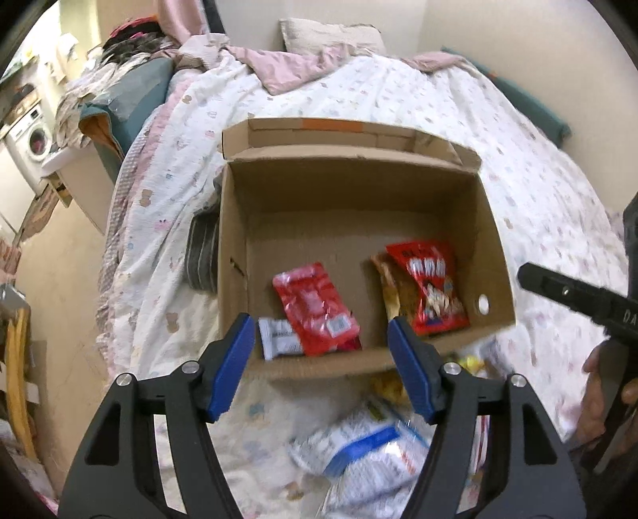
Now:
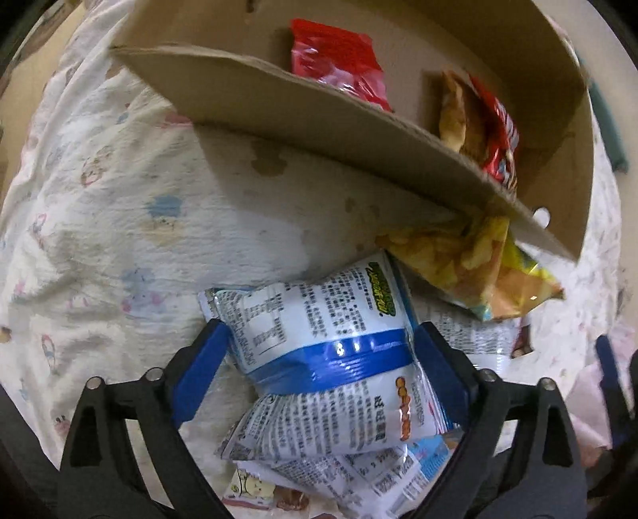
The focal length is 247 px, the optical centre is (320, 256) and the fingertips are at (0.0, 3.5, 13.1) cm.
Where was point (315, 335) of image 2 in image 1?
[347, 440]
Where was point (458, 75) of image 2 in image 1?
[383, 254]
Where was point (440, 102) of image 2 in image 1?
[380, 280]
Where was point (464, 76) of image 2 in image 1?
[386, 252]
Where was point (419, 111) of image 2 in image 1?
[369, 294]
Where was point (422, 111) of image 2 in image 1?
[370, 292]
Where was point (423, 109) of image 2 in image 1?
[371, 289]
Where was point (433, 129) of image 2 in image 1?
[381, 302]
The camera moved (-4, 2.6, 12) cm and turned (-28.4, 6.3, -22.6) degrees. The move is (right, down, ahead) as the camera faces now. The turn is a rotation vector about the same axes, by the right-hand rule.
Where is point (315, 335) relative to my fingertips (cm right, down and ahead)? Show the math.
In image 1: (347, 440)
Lens distortion: too large to triangulate
Depth ≈ 8.7 cm
Right of the camera = (x − centre x) × depth / focal length = (315 − 320) × 8.7 / 247 = -0.2 cm
Down from the camera = (y − centre y) × depth / focal length = (335 − 256) × 8.7 / 247 = 2.8 cm
Offset = (right, down, depth) − fingertips = (-0.2, 2.8, 8.7) − (0.0, 3.5, 13.1) = (-0.2, -0.7, -4.4) cm
Between the fingers? maybe
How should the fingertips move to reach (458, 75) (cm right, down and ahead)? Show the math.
In image 1: (383, 254)
Lens distortion: too large to triangulate
Depth ≈ 13.8 cm
Right of the camera ≈ 11.5 cm
Down from the camera ≈ -15.0 cm
Offset = (right, down, depth) − fingertips = (11.5, -15.0, 13.8) − (0.0, 3.5, 13.1) = (11.5, -18.5, 0.7) cm
Between the fingers? no
